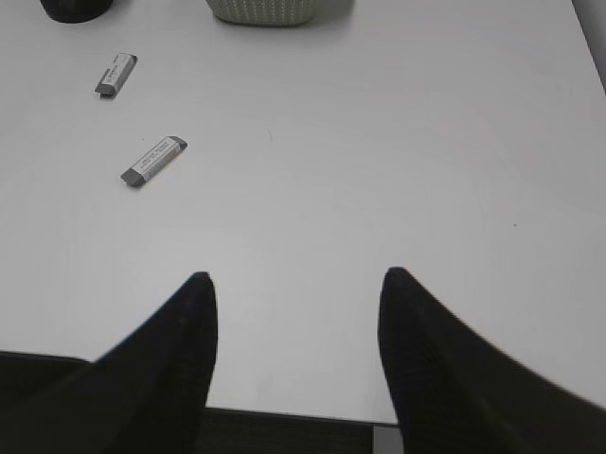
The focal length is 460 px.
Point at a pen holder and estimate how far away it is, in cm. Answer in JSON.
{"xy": [266, 13], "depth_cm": 49.5}
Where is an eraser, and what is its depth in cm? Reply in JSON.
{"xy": [118, 71], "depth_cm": 46.3}
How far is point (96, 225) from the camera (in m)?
0.38
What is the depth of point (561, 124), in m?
0.44
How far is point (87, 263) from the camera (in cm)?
36.4
